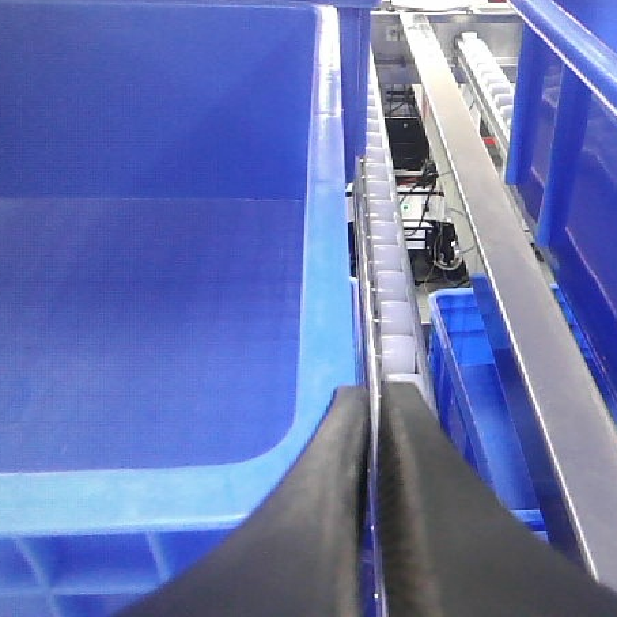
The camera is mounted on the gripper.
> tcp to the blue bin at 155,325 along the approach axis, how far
288 millimeters or so.
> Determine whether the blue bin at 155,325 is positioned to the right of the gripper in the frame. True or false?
False
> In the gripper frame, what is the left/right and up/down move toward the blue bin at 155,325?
It's 138 millimeters left and 126 millimeters down in the gripper's frame.
